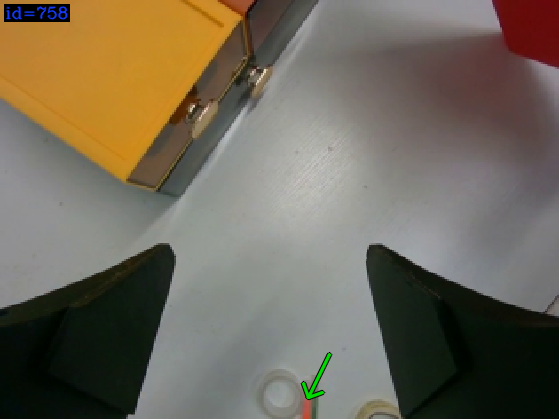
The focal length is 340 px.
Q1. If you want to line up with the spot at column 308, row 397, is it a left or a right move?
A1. Right

